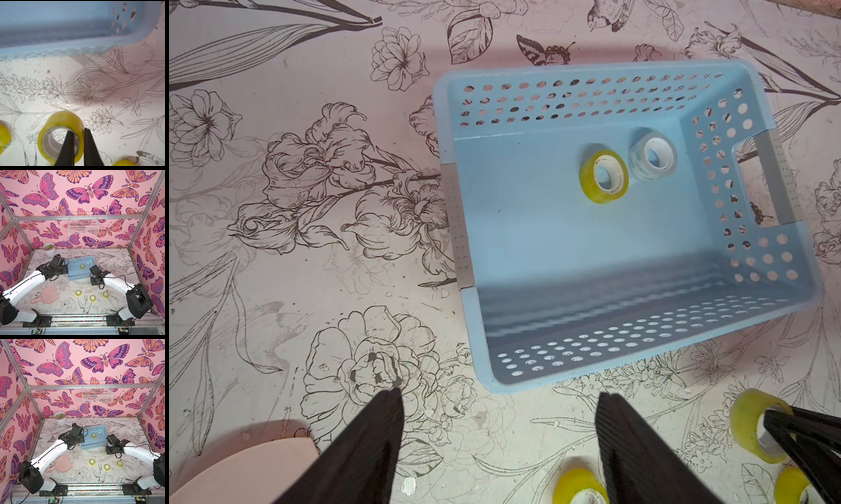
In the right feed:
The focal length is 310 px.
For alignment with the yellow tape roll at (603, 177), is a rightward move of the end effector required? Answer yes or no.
yes

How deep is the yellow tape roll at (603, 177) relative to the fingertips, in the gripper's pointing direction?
24.8 cm

